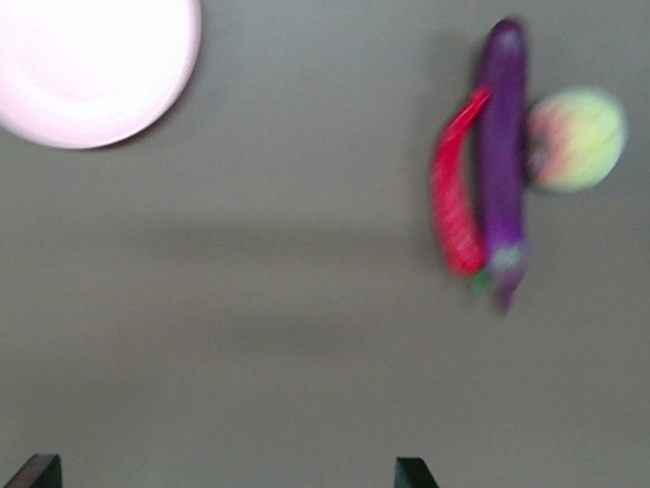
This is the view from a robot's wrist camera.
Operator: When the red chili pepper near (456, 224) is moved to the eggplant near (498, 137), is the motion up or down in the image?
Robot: up
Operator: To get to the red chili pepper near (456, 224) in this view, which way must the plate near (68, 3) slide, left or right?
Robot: right
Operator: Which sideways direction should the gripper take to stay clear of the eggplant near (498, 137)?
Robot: left
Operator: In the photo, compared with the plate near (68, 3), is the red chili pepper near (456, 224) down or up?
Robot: down
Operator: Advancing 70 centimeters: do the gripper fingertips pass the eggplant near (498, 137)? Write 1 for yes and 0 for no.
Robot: 1
